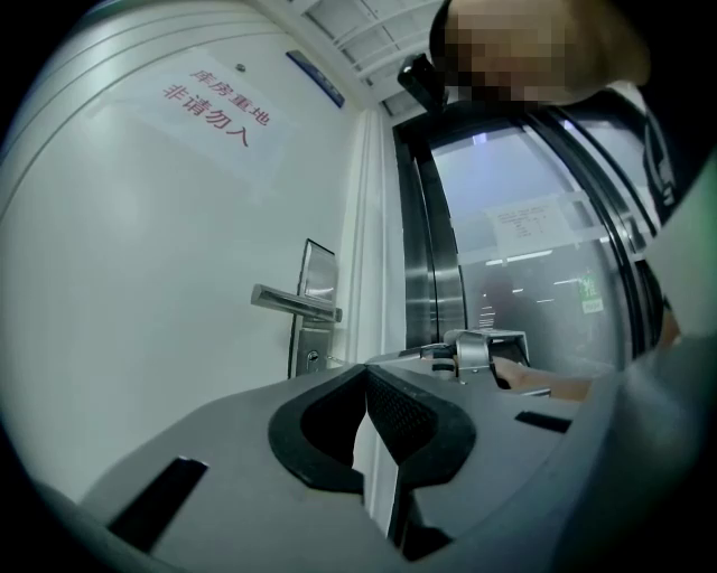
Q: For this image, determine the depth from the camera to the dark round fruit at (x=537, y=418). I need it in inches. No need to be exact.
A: no dark round fruit in this image
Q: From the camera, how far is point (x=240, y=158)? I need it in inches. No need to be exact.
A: 8
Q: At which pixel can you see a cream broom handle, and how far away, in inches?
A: not in view
